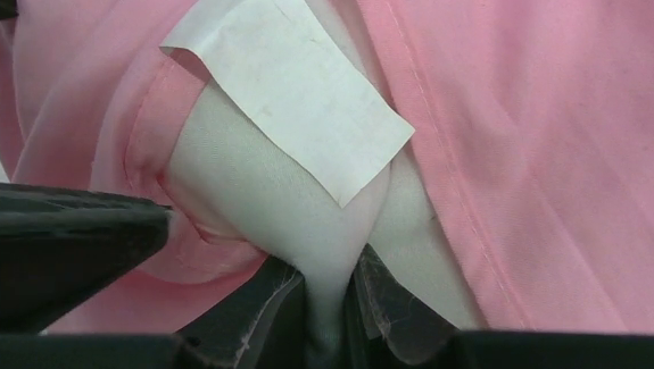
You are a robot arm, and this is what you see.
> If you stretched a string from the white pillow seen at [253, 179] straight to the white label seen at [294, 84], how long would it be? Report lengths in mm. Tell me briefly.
The white pillow seen at [253, 179] and the white label seen at [294, 84] are 24 millimetres apart.
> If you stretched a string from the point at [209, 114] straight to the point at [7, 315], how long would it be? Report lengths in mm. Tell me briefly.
The point at [209, 114] and the point at [7, 315] are 57 millimetres apart.
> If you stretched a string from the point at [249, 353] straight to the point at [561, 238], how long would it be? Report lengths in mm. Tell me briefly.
The point at [249, 353] and the point at [561, 238] are 92 millimetres apart.
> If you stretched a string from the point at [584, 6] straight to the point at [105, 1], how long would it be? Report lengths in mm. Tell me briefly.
The point at [584, 6] and the point at [105, 1] are 126 millimetres apart.
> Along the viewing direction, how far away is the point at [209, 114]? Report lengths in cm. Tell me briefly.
Along the camera's viewing axis, the point at [209, 114] is 11.6 centimetres out.
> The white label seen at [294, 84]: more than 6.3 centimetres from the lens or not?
Yes
